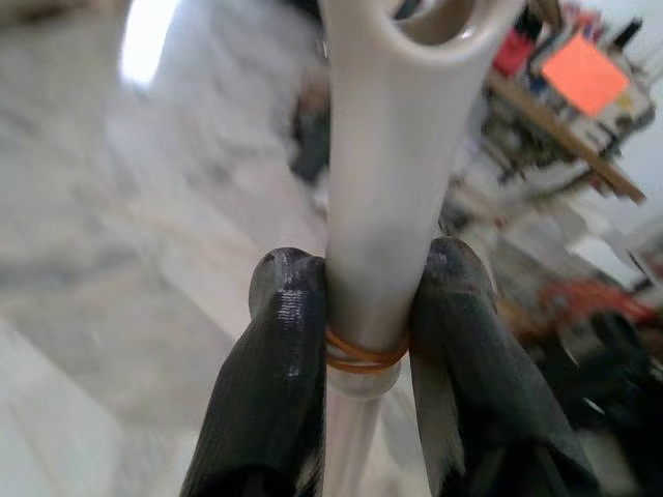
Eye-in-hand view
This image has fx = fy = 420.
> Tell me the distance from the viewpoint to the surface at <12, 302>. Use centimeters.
81.5 cm
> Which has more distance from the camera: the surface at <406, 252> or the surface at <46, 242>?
the surface at <46, 242>
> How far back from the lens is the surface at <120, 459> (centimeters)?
76.0 cm
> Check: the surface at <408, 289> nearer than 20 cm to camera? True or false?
true
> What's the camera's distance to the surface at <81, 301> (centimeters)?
87.5 cm
